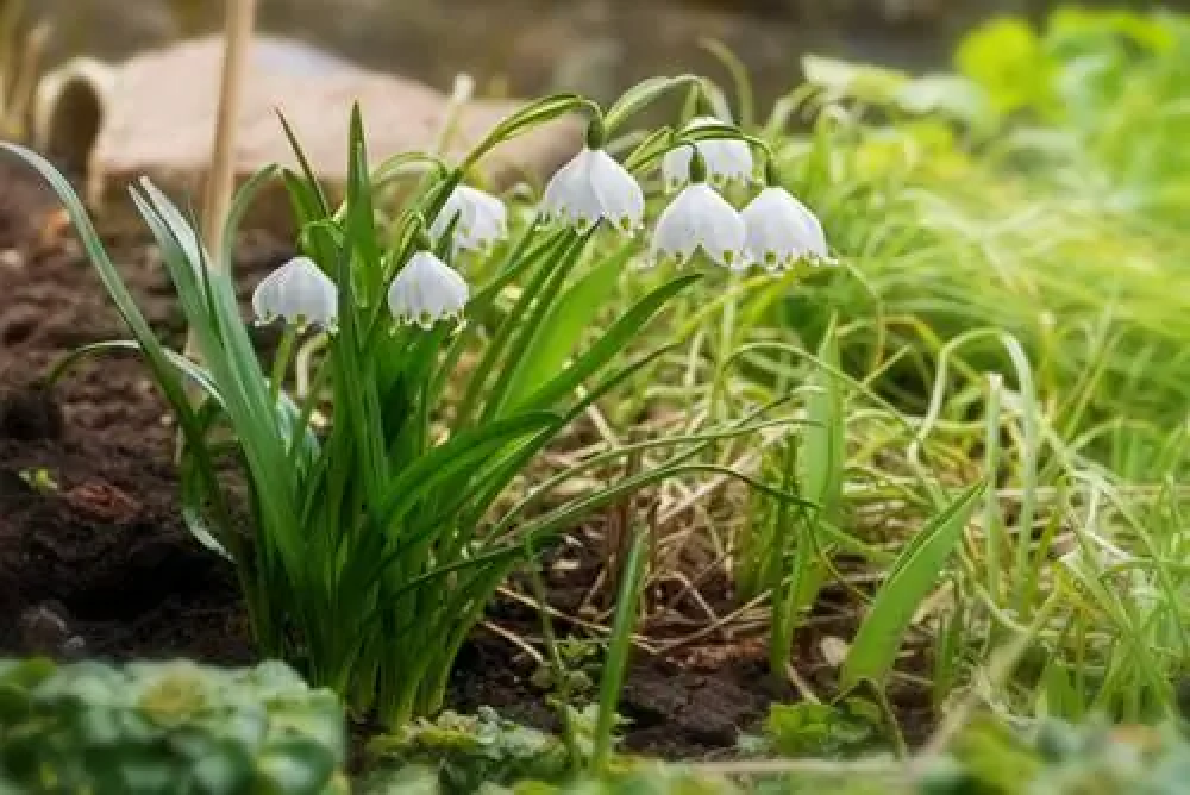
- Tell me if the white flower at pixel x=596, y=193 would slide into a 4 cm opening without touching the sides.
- Yes.
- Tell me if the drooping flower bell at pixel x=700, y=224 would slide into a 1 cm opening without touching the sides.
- No.
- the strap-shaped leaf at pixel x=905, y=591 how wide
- About 1.0 cm.
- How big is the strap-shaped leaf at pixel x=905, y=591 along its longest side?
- About 6.4 cm.
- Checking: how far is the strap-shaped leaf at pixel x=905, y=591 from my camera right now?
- About 76.4 cm.
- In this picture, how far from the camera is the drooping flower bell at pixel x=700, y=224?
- About 69.6 cm.
